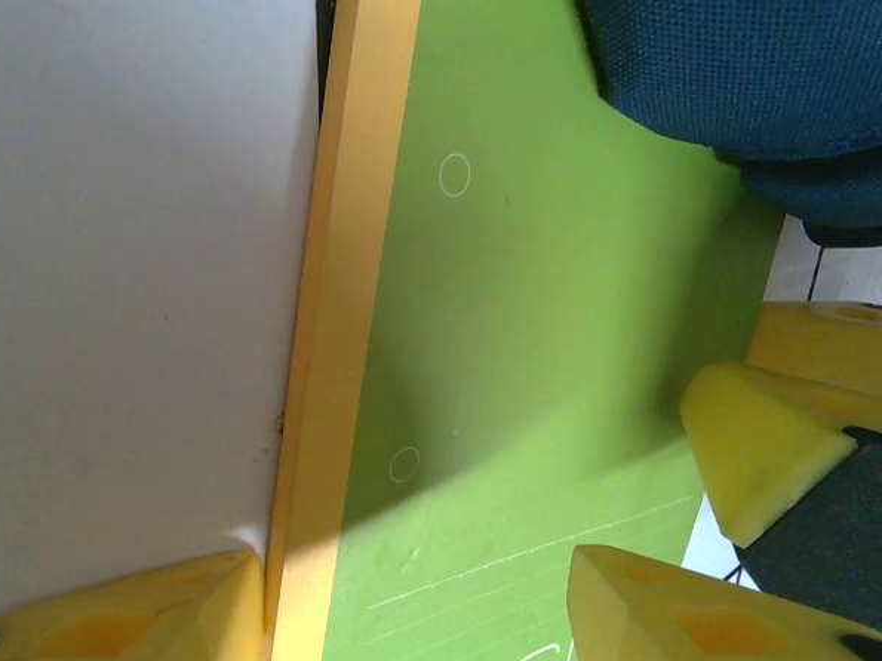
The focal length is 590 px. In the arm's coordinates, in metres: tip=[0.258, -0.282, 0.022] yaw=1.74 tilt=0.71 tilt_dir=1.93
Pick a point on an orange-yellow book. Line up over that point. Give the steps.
Orange-yellow book: pixel (338, 371)
Going straight down, the gripper lands at: (370, 538)
Gap right in the image: about -0.005 m
Gap up in the image: about 0.033 m
Image right, in the arm's axes = (cos(yaw), sin(yaw)) = (cos(1.74), sin(1.74)) = (-0.168, 0.986)
Image up, in the arm's axes = (-sin(yaw), cos(yaw)) = (-0.986, -0.168)
Move = gap right * image right + gap up * image up = -0.005 * (-0.168, 0.986) + 0.033 * (-0.986, -0.168) = (-0.032, -0.010) m
New position = tip + move = (0.258, -0.282) + (-0.032, -0.010) = (0.226, -0.292) m
Distance to move = sqrt((-0.032)^2 + (-0.010)^2) = 0.034 m
Lined up to begin with (within 0.02 m)? 0.034 >= 0.02, so no
